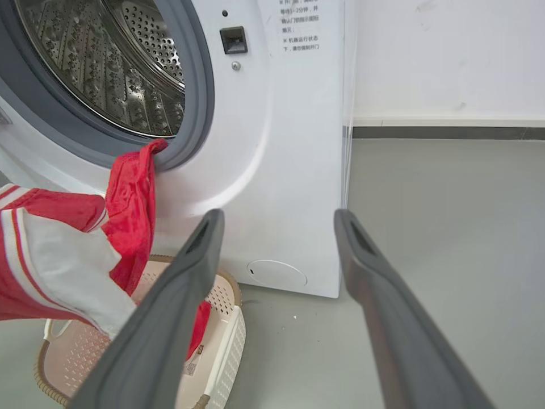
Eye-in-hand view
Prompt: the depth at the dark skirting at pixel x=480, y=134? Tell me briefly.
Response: It's roughly 80.6 centimeters from the lens.

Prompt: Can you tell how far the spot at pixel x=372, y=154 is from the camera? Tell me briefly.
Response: About 86.4 centimeters.

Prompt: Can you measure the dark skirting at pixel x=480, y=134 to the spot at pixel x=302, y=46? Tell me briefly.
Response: About 83.3 centimeters, straight-line.

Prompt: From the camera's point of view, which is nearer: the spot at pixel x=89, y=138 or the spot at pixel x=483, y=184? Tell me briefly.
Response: The spot at pixel x=89, y=138, it seems.

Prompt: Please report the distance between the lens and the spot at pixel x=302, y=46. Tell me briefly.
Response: I'd say 22.3 centimeters.

